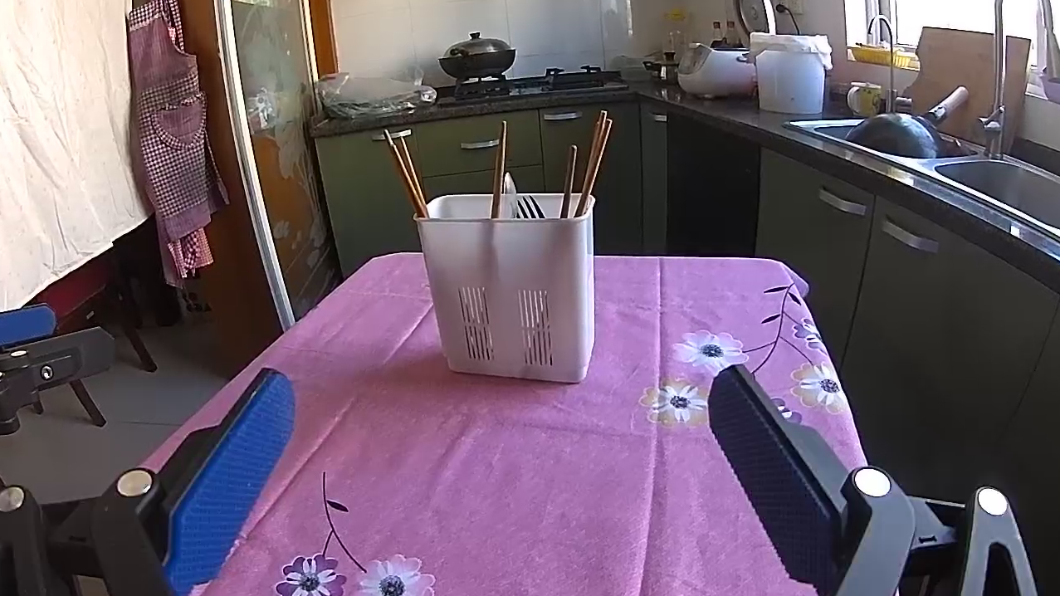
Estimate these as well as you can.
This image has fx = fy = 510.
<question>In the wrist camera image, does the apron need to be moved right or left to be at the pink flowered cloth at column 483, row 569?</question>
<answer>right</answer>
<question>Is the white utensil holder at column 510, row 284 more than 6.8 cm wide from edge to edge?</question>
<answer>yep</answer>
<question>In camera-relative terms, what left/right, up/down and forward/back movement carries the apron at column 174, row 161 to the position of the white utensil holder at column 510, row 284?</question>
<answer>right 92.1 cm; down 24.9 cm; back 82.1 cm</answer>
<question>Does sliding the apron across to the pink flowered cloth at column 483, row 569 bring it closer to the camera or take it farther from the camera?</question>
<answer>closer</answer>
